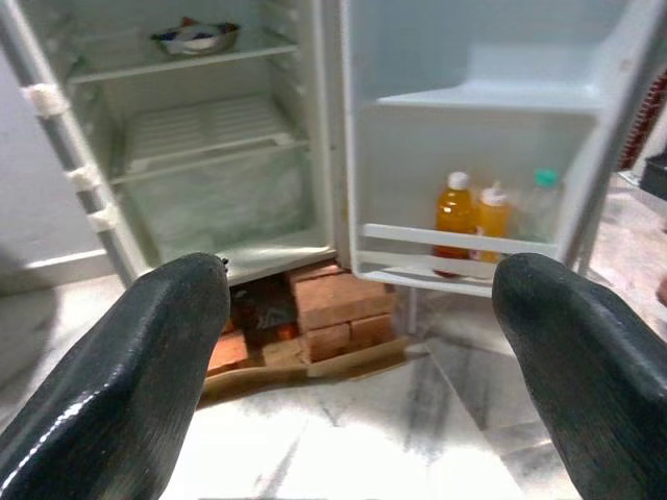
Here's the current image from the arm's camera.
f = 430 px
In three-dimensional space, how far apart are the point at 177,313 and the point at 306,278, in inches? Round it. Measured point to point, the point at 177,313 and the point at 306,278 are 35 inches apart.
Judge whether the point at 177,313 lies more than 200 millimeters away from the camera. no
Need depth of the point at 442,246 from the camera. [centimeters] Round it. The point at 442,246 appears at a camera distance of 75 centimeters.
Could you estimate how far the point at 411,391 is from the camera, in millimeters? From the viewpoint of this photo, the point at 411,391 is 940 millimeters away.
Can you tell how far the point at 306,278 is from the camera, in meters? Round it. The range from the camera to the point at 306,278 is 0.95 meters.
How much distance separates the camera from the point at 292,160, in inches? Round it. The camera is separated from the point at 292,160 by 35 inches.
